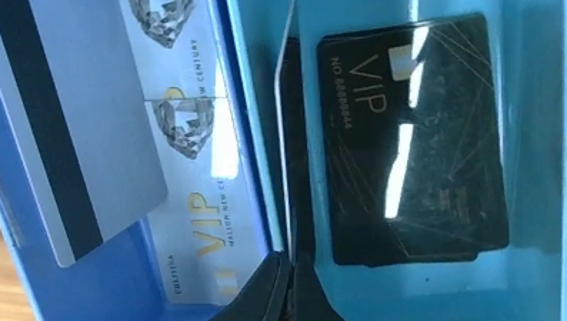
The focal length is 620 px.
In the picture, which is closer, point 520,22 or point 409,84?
point 520,22

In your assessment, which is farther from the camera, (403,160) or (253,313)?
(403,160)

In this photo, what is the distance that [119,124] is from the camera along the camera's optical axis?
0.696ft

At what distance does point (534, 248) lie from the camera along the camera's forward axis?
0.17 m

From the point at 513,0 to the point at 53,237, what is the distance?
6.01 inches

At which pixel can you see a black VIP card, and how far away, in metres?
(413,137), 0.205 metres

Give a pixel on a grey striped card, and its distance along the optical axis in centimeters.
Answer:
(63, 107), 19.0 centimeters

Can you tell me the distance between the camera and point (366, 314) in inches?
8.88

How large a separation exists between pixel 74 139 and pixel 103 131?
0.040ft

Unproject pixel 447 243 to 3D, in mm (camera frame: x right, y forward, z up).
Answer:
(59, 215, -30)

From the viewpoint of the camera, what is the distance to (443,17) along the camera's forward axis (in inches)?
7.66

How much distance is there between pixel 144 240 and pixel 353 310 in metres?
0.09

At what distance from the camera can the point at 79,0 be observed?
0.20m

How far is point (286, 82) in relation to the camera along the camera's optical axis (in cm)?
16.2

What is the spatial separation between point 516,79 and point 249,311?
118mm

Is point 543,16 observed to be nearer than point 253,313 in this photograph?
No

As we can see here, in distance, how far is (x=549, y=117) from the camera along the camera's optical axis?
0.15 m

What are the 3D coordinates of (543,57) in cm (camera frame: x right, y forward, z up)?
(6.3, 14.6, 2.5)

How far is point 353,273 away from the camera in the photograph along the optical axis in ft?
0.74
